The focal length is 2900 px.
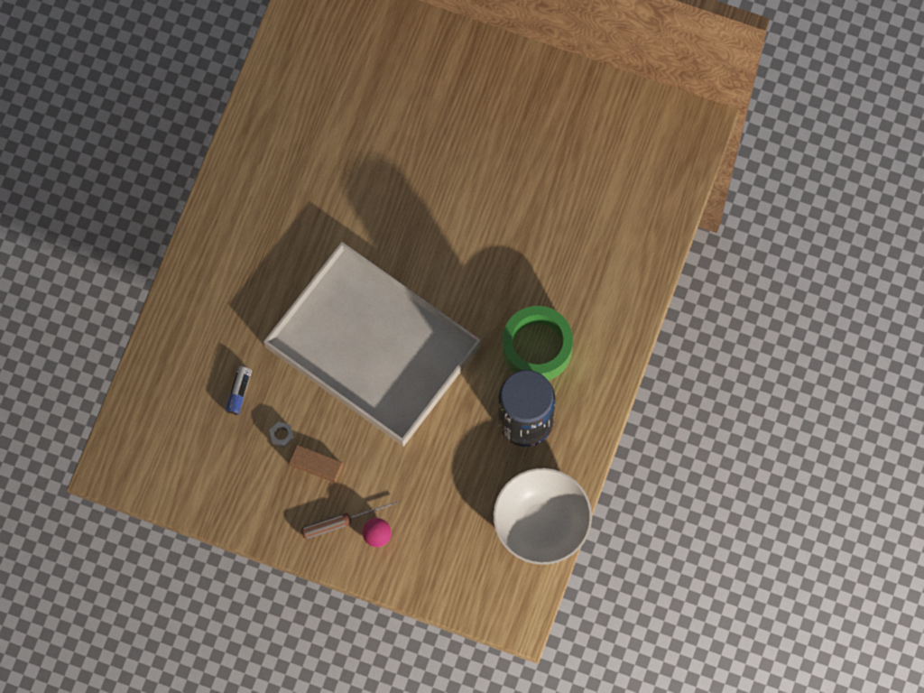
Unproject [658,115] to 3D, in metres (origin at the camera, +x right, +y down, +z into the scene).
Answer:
(0.300, -0.352, 4.435)

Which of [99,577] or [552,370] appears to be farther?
[99,577]

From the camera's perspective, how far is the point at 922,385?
4.946 meters

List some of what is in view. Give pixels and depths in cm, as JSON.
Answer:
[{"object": "jar", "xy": [526, 408], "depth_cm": 415.6}, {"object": "tray", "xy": [372, 344], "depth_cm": 434.1}]

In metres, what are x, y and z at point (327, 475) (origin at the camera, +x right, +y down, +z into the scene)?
(-0.198, 0.190, 4.270)

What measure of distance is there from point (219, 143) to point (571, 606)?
1.017 meters

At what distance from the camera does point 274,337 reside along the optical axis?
4.340 metres

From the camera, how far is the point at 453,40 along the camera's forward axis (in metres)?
4.472

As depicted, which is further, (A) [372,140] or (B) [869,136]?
(B) [869,136]

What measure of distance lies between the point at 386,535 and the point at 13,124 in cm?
127.9

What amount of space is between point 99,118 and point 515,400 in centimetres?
126.6

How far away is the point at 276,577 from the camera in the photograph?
15.978ft

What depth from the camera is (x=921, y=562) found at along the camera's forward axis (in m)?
4.864

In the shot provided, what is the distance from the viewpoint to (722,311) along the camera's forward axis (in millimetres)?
4985

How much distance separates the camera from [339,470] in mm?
4279

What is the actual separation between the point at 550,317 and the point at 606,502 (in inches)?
26.75

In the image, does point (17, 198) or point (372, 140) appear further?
point (17, 198)

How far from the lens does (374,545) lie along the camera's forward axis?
423.4 cm
